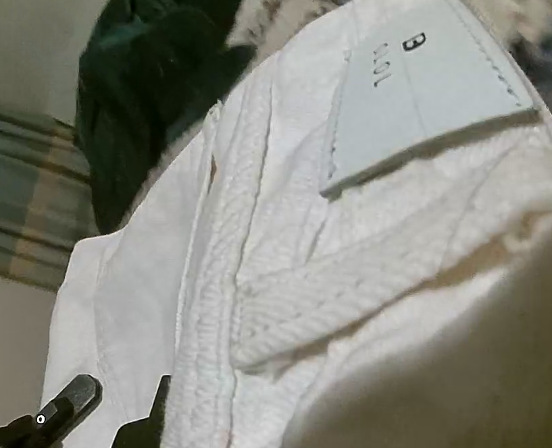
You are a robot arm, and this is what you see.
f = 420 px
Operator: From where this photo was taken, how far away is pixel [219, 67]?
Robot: Roughly 92.3 centimeters.
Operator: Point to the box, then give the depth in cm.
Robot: Not in this picture.
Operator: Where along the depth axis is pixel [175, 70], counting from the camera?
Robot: Roughly 98.2 centimeters.
